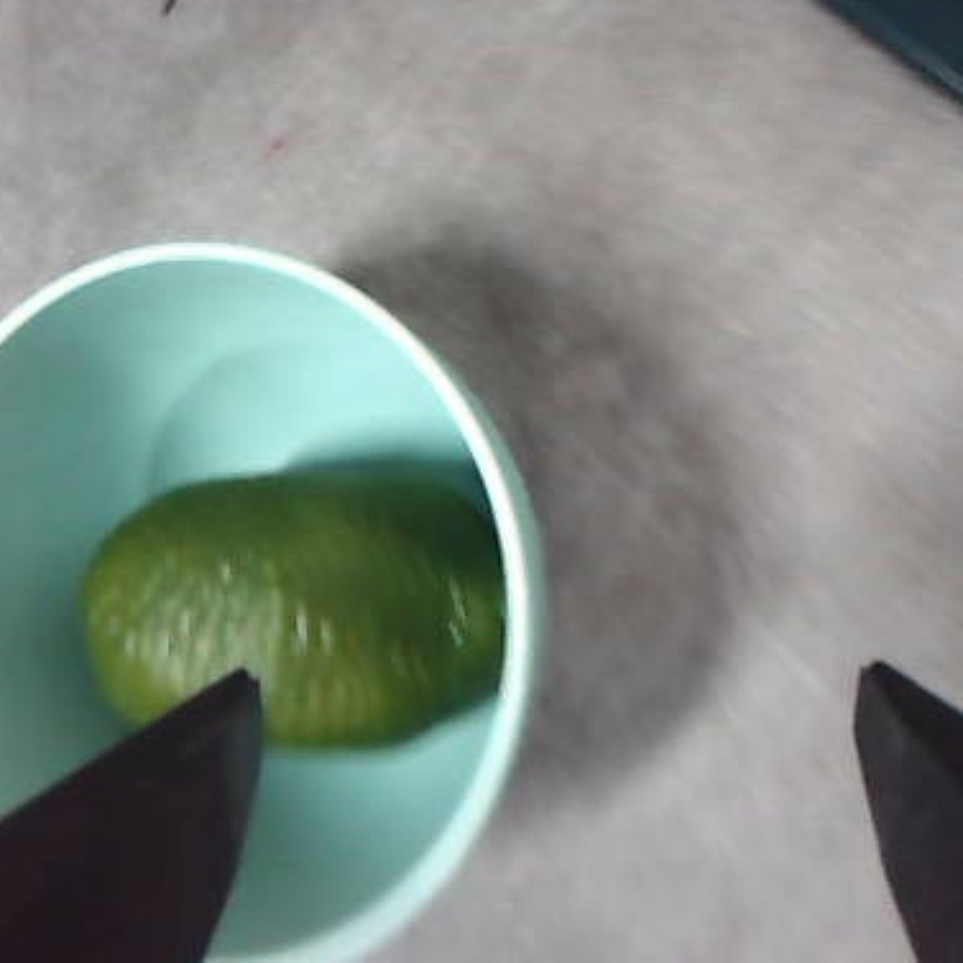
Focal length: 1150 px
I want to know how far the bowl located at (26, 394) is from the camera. 214mm.
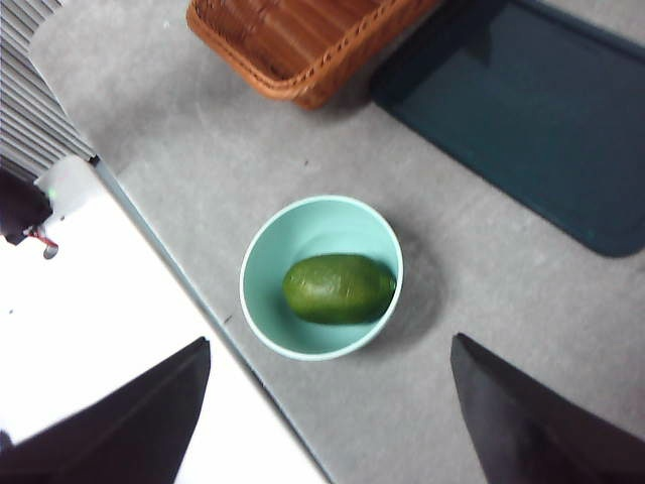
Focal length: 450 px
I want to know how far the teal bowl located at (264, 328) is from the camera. 321mm.
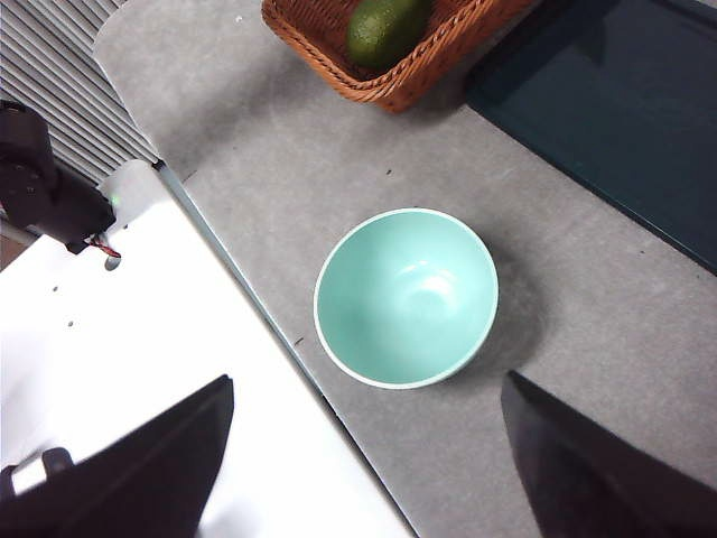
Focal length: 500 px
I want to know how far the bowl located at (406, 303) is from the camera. 372mm.
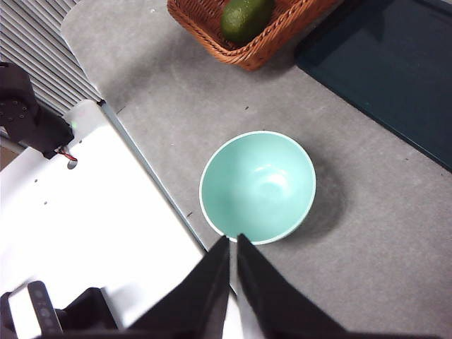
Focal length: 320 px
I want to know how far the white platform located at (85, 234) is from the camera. 433mm.
